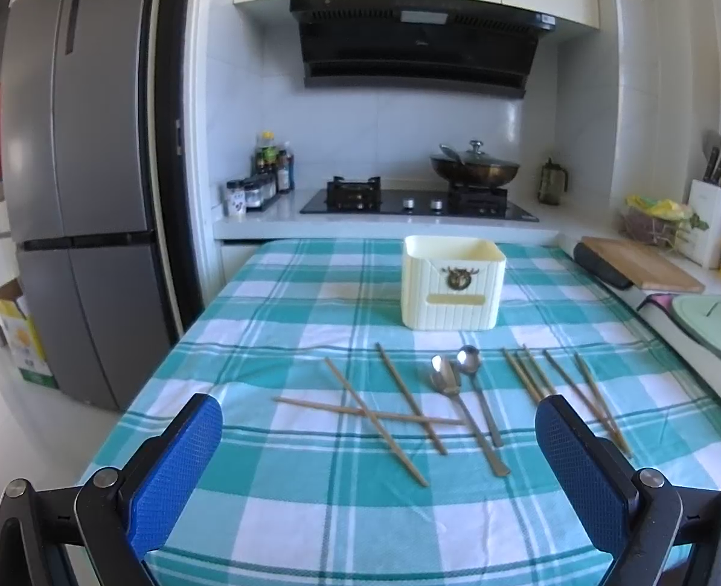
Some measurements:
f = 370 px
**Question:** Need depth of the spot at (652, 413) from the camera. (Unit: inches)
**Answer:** approximately 14.9 in

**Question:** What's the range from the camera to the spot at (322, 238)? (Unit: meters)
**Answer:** approximately 1.032 m

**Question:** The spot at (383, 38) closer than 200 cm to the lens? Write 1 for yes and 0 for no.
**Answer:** 1

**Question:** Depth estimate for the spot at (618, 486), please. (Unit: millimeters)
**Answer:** approximately 60 mm

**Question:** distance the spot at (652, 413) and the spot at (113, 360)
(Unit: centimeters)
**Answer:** approximately 160.1 cm

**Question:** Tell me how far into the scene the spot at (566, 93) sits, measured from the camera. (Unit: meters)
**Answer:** approximately 1.219 m

